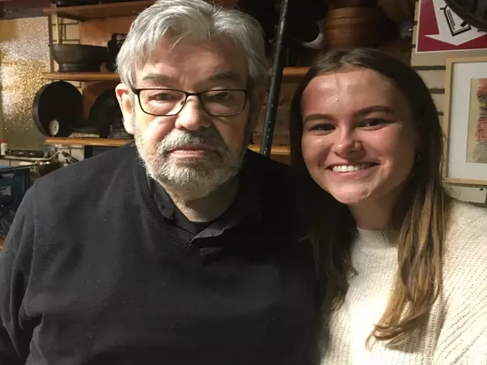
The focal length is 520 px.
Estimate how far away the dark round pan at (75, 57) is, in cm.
279.3
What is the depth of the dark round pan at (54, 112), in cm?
298.0
